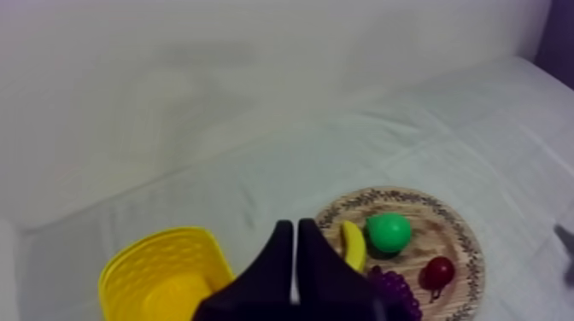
Query: What's the z-distance of the point at (302,38) from the camera?
Result: 0.646 metres.
Query: The point at (382,61) farther than the point at (108,45) by?
Result: 0.299 metres.
Query: What's the straight distance from the point at (108,45) over to the point at (476,144)?
Result: 0.810 metres.
Query: How much is the distance from the point at (382,61) to the point at (278,194)?
Result: 0.428 metres.
